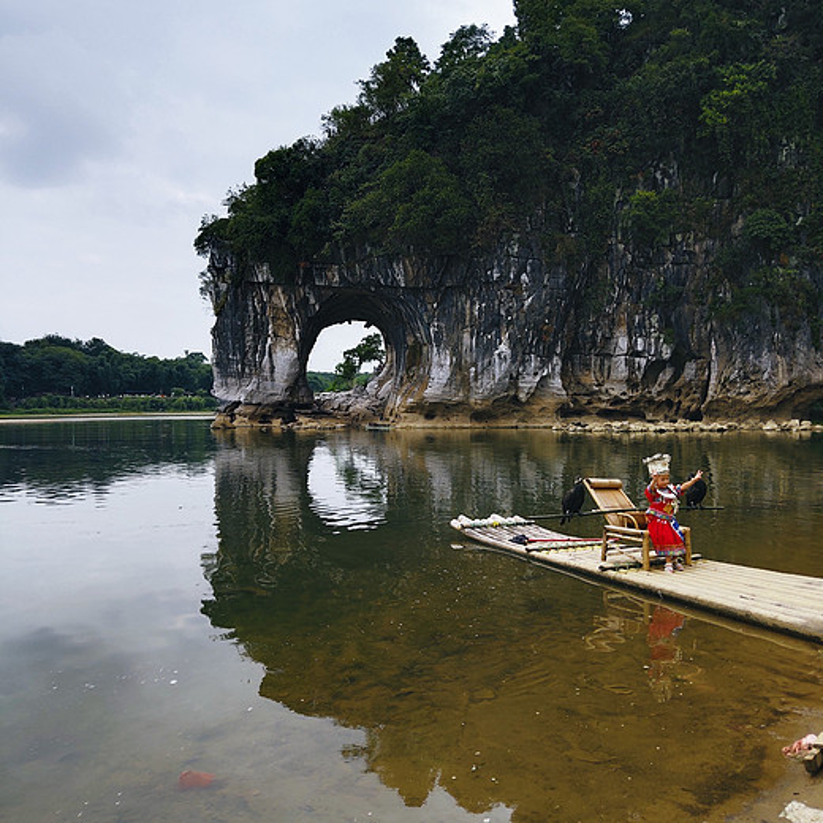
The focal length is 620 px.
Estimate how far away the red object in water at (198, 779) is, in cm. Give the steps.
Endpoints: (178, 779), (214, 779)
Actual span ≈ 21.5 cm
Span in pixels = 214 - 178 = 36 px
Distance from the camera = focal length × actual span / span in pixels = 620 × 21.5 / 36 = 370.3 cm
